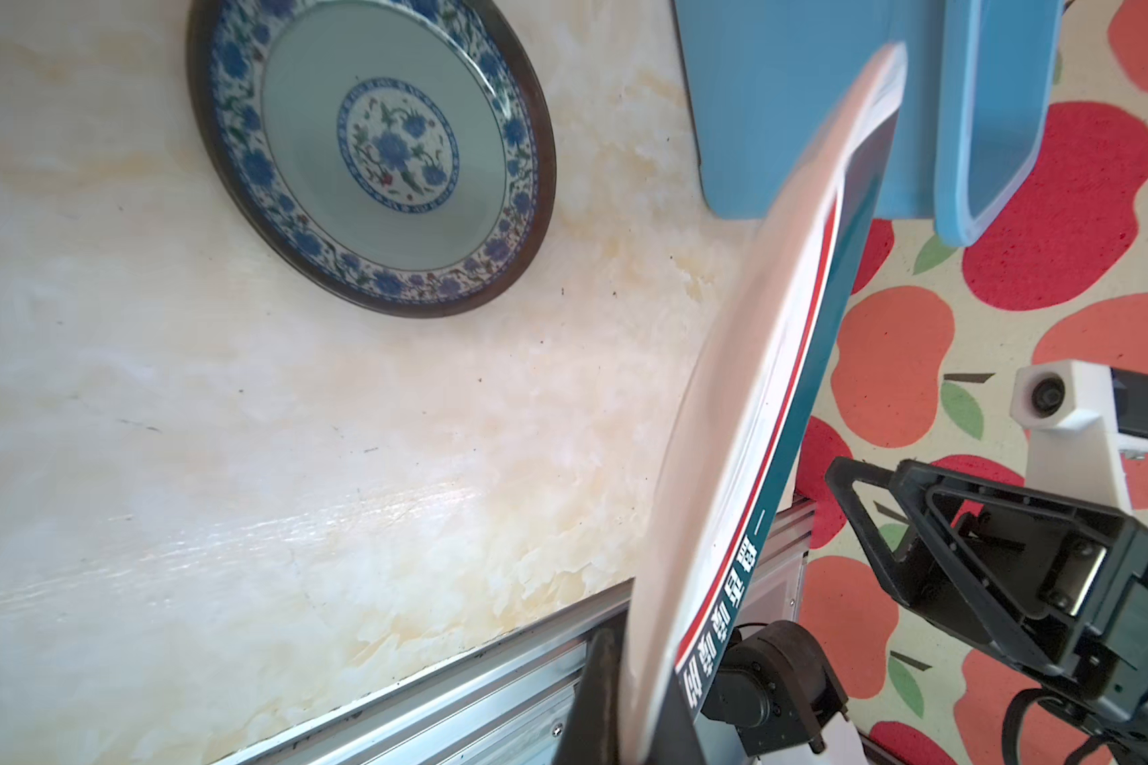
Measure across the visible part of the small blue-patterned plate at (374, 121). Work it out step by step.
Actual span ≈ 14.9 cm
Edge pixels: (212, 158), (554, 158)
Span in pixels = 554 − 212 = 342 px
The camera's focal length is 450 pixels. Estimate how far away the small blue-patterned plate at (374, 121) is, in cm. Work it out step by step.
Depth = focal length × actual span / span in pixels = 450 × 14.9 / 342 = 19.6 cm
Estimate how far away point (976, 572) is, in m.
0.181
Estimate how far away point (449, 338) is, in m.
0.250
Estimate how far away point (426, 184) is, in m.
0.225
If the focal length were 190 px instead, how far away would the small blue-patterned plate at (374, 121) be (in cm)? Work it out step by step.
Depth = focal length × actual span / span in pixels = 190 × 14.9 / 342 = 8.3 cm
